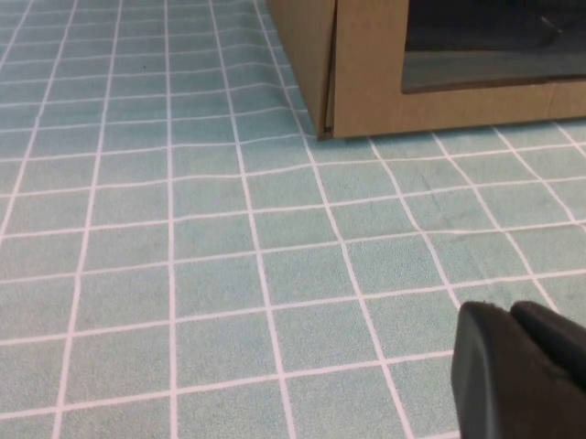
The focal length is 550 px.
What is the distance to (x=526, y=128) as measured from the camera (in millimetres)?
410

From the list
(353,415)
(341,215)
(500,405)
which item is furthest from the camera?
(341,215)

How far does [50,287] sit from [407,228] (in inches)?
7.80

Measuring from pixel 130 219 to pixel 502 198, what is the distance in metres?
0.228

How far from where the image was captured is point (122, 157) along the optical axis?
1.230 ft

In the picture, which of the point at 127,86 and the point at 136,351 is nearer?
the point at 136,351

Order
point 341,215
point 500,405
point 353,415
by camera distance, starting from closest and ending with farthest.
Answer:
point 500,405 < point 353,415 < point 341,215

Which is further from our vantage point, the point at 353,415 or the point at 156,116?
the point at 156,116

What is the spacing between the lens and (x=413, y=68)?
375 mm

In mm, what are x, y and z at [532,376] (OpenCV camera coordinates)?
(37, 23, 85)

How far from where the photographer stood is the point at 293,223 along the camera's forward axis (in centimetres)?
32.7

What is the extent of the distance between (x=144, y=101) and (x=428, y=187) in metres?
0.227

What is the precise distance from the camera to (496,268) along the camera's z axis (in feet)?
0.991

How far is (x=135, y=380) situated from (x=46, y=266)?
9.2cm

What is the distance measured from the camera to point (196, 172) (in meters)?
0.364

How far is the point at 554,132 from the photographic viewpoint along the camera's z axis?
1.334 ft

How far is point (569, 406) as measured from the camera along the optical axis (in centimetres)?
7.6

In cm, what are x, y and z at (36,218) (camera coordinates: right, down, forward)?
(-14.6, -0.5, 32.7)

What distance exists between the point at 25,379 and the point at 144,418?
0.192 ft

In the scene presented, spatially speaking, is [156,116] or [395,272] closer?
[395,272]

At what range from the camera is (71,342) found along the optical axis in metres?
0.261

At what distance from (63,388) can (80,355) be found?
0.057ft

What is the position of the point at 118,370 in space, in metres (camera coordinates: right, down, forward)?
(-0.075, 0.065, 0.250)
